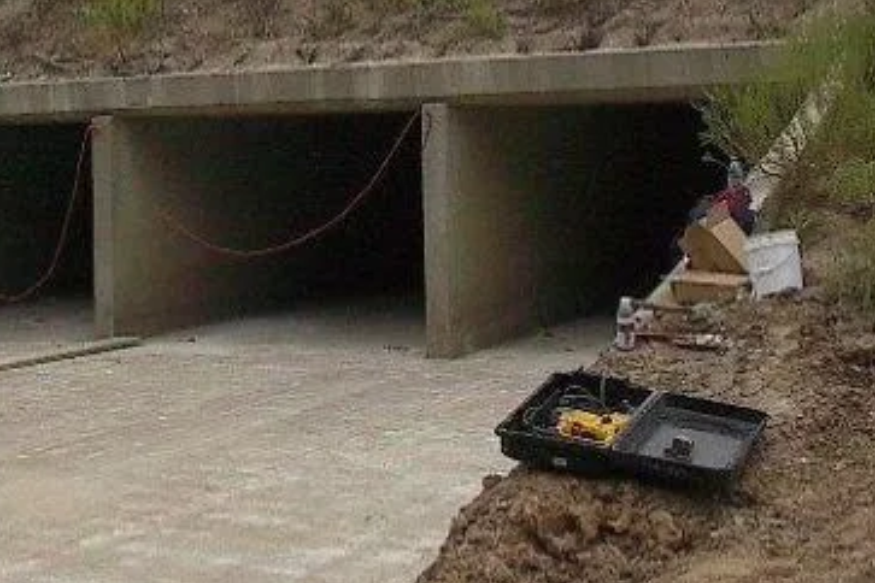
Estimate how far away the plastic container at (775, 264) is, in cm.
689.1
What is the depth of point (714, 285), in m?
7.133
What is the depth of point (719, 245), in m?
7.254
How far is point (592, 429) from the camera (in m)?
5.354
